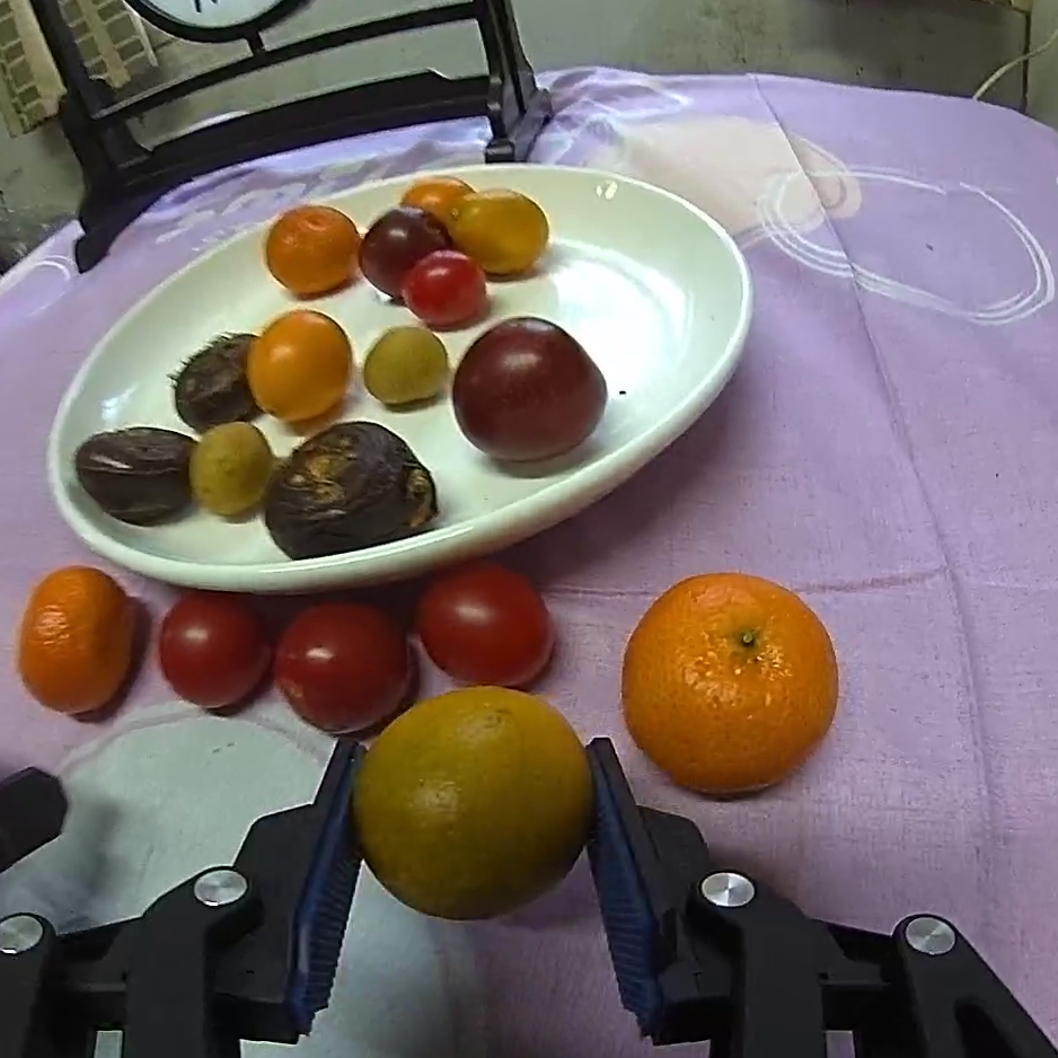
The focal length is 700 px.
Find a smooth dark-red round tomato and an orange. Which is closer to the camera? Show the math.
Smooth dark-red round tomato: at (482, 620), depth ≈ 15.1 cm
Orange: at (726, 667), depth ≈ 11.9 cm
Depths: 11.9 < 15.1
Answer: orange
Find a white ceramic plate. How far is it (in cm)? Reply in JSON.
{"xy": [644, 280], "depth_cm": 24.1}
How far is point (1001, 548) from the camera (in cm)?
15.3
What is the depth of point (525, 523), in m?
0.148
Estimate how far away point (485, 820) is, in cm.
9.7
